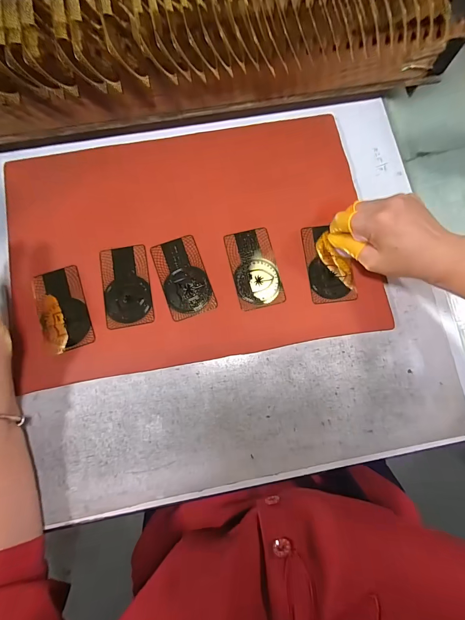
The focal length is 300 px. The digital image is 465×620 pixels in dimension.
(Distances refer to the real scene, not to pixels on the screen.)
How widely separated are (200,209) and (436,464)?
3.949ft

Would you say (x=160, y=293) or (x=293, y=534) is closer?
(x=293, y=534)

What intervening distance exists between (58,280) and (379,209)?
320 millimetres

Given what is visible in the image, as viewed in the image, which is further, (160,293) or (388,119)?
(388,119)

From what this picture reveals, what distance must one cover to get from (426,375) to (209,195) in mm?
302

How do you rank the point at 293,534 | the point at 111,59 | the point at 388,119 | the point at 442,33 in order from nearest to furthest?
the point at 293,534, the point at 111,59, the point at 442,33, the point at 388,119

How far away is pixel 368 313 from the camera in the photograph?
1.022ft

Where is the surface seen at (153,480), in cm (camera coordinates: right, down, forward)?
(-7.5, 16.2, 28.5)

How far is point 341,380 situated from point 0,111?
0.43m

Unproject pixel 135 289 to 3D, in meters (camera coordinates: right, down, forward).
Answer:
(-0.101, -0.021, 0.310)

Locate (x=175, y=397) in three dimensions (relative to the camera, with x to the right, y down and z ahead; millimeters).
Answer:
(-57, 88, 300)

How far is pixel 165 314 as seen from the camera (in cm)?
30.6

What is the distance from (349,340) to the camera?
0.31 meters

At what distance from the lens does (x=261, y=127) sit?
37.4cm

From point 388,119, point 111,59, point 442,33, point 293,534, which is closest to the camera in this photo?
point 293,534

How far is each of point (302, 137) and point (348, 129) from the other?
58 millimetres

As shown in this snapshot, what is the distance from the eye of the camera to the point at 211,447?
11.44 inches

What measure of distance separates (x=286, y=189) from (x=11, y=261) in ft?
1.01

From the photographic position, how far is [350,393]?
303mm

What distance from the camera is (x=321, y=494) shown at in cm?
23.6

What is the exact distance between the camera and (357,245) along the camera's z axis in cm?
29.7

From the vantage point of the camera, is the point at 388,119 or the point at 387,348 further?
the point at 388,119

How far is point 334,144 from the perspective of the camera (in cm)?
35.3
